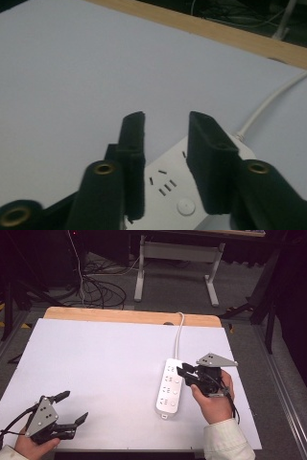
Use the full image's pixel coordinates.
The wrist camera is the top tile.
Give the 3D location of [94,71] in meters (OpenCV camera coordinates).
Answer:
(-0.093, -0.069, 0.362)

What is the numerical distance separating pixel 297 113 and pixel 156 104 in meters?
0.177

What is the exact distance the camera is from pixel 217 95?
323 mm

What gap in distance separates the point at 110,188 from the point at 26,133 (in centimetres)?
26.7

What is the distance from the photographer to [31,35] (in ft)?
1.439

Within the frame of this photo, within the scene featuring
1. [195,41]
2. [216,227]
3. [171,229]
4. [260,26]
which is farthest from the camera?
[260,26]

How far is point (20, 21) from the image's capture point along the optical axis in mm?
483

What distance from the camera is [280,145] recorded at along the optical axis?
26.9 centimetres

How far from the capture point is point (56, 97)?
12.73 inches

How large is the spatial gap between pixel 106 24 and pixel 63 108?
8.96 inches

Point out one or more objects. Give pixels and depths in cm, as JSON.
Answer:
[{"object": "strip", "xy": [171, 197], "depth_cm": 19.8}]

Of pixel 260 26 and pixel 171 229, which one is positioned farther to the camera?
pixel 260 26

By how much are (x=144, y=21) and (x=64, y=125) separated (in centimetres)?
27.9

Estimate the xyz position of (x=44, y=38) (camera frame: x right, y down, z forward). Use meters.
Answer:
(-0.208, -0.147, 0.432)

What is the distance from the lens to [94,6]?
20.32 inches

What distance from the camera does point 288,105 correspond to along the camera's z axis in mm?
309

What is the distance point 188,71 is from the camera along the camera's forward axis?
35.8 cm

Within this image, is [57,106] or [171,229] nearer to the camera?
[171,229]
